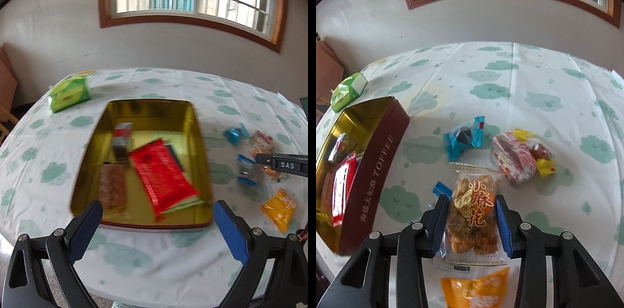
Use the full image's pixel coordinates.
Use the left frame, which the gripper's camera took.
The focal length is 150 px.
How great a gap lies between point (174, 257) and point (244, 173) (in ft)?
0.608

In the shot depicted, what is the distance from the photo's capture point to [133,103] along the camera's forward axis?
0.288m

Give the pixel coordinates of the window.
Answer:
(196, 14)

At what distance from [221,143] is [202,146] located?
0.093 meters

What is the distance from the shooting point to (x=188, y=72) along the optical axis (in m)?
0.519

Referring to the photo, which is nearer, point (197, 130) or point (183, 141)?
point (197, 130)

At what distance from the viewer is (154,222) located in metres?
0.185

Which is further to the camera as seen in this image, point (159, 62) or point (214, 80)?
point (159, 62)

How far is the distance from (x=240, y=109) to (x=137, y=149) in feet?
1.079

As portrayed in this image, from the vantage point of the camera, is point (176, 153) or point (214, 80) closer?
point (176, 153)

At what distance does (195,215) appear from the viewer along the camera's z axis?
19.0cm

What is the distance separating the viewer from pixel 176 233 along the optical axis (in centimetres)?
17.5

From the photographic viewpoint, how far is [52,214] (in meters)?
0.186

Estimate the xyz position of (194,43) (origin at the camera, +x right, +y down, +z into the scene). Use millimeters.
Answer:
(307, -877, 876)

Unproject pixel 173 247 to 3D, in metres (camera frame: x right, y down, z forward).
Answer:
(0.024, 0.123, 0.162)

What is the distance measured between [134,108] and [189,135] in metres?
0.128

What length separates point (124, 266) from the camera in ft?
0.480

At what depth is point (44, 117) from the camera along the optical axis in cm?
35.7
